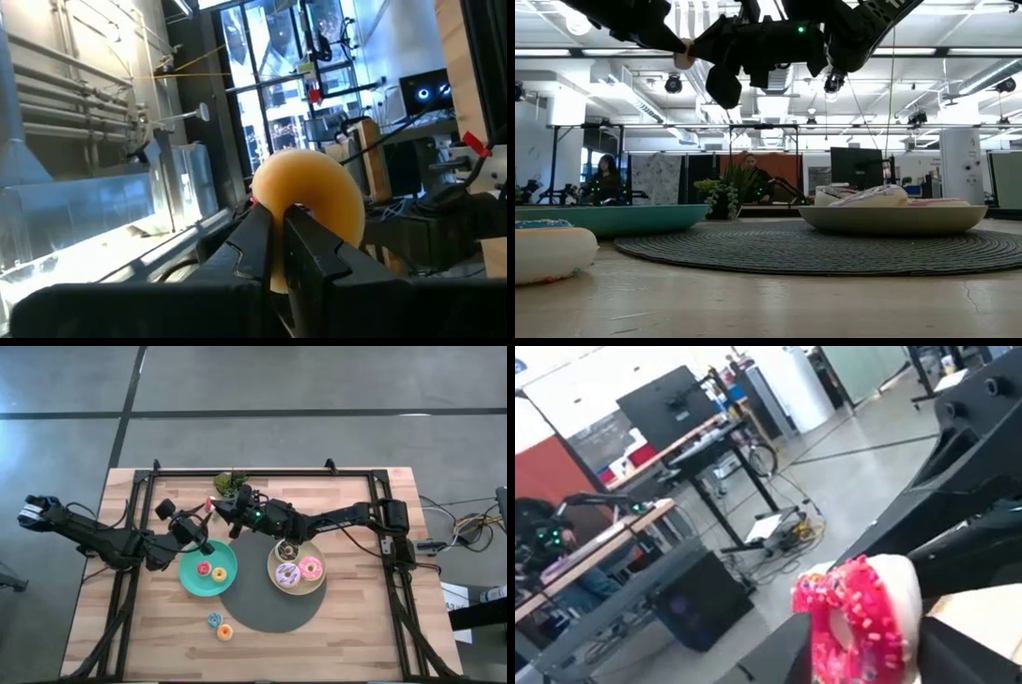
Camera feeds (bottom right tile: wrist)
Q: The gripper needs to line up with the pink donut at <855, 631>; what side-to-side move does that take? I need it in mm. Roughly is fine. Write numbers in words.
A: Four millimetres to the left.
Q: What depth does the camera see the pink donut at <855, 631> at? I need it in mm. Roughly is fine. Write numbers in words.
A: One hundred six millimetres.
